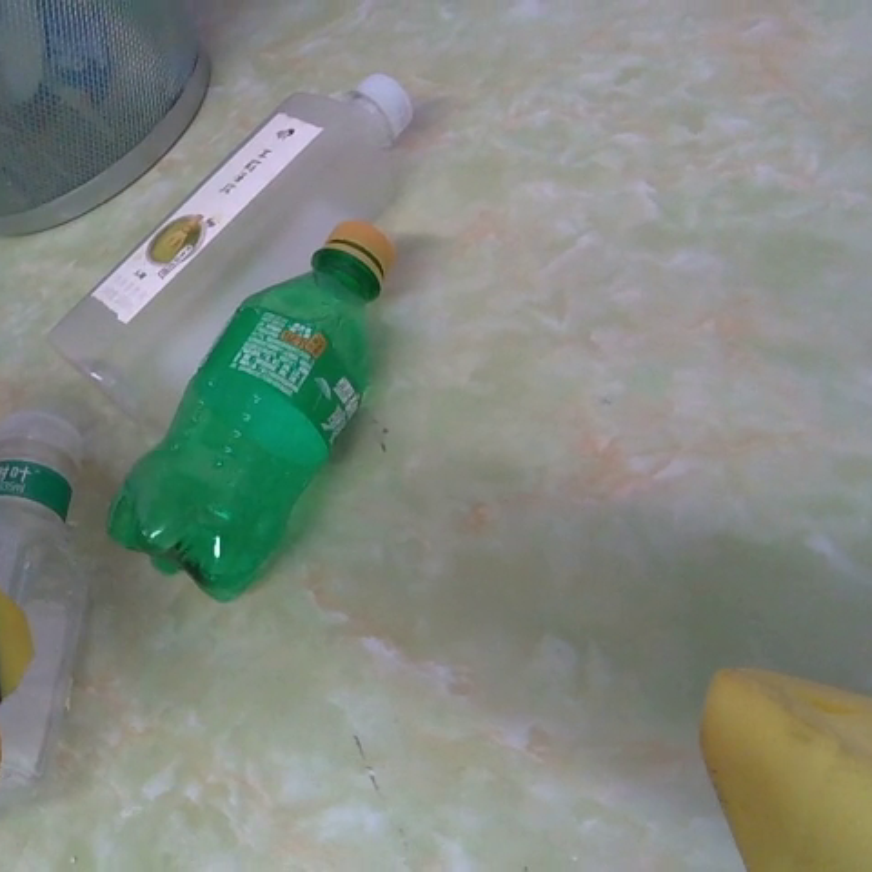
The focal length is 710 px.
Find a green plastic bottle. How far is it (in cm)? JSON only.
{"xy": [206, 500], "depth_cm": 24.1}
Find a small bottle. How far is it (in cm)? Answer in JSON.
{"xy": [315, 168], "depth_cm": 31.2}
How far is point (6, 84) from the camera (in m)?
0.385
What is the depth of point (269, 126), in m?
0.328
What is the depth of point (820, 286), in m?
0.256
